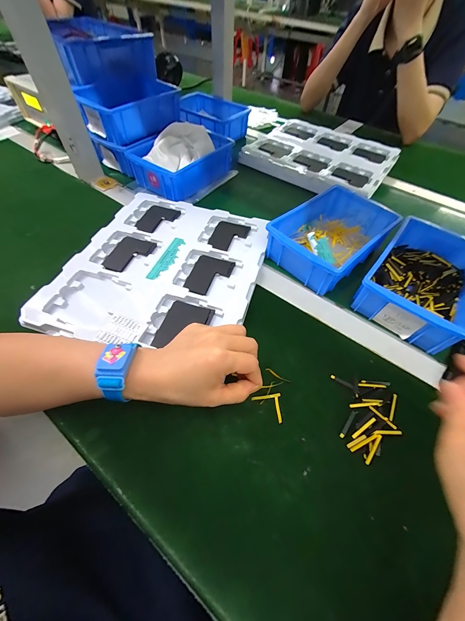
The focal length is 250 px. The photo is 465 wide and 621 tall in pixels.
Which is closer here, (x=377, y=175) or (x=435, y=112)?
(x=377, y=175)

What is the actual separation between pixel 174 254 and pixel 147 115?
1.165 feet

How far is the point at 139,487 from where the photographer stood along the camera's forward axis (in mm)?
234

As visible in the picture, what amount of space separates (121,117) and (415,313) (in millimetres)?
615

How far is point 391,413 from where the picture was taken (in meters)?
0.282

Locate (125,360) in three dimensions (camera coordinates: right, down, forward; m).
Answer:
(-0.098, 0.046, 0.227)

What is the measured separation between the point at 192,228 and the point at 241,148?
323 millimetres

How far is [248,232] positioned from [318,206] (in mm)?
135

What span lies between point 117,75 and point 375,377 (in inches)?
33.19

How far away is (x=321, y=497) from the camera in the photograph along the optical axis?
236 millimetres

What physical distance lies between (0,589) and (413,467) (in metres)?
0.353

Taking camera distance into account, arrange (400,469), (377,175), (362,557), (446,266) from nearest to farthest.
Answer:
(362,557), (400,469), (446,266), (377,175)

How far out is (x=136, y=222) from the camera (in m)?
0.453

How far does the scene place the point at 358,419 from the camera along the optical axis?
0.276 m

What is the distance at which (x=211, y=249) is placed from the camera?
0.413 m

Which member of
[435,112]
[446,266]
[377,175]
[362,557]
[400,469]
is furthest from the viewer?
[435,112]

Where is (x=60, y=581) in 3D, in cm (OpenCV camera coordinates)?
(-13.8, 21.7, 19.8)

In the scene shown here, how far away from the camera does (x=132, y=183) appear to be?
0.526 metres

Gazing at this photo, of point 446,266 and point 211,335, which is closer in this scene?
point 211,335

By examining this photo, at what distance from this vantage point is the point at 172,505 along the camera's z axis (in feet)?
0.741

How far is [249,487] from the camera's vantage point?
23.7 centimetres

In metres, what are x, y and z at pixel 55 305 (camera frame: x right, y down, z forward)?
(-0.243, -0.007, 0.339)

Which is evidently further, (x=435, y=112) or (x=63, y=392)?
(x=435, y=112)
